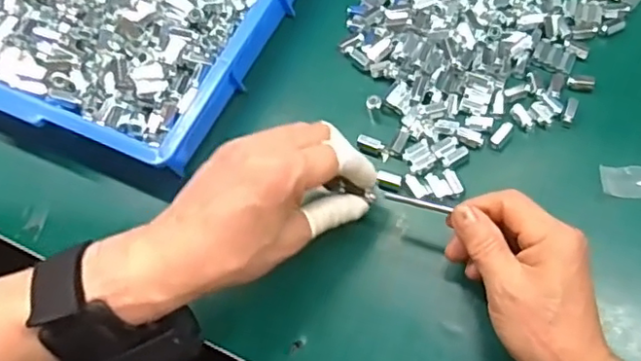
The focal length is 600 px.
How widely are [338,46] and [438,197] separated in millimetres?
158

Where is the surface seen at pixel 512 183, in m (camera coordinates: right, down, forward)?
(0.145, 0.003, 0.432)

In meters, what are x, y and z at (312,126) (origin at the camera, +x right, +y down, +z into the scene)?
(-0.002, -0.036, 0.402)

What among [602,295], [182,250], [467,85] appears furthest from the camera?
[467,85]

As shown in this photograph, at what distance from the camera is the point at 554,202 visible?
42.3 centimetres

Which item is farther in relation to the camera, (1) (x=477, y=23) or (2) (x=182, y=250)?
(1) (x=477, y=23)

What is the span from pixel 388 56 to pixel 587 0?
0.178 m

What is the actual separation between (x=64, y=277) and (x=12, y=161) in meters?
0.201

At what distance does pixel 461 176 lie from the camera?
439 millimetres

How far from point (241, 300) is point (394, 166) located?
0.142 metres

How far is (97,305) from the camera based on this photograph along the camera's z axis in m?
0.356

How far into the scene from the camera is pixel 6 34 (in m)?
0.528

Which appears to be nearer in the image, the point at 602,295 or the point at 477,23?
the point at 602,295

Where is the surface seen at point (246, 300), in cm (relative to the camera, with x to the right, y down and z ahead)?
(-4.6, 8.3, 44.0)

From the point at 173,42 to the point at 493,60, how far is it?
0.803 ft

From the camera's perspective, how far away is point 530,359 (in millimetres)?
335

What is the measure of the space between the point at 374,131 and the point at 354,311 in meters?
0.140

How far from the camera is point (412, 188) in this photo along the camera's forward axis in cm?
44.0

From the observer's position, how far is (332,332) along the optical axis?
428 mm

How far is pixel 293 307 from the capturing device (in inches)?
17.24

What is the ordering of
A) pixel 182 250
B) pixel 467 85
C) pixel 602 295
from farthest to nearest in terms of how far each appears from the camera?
pixel 467 85, pixel 602 295, pixel 182 250

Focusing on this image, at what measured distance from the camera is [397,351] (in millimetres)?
411

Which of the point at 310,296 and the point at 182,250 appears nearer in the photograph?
the point at 182,250
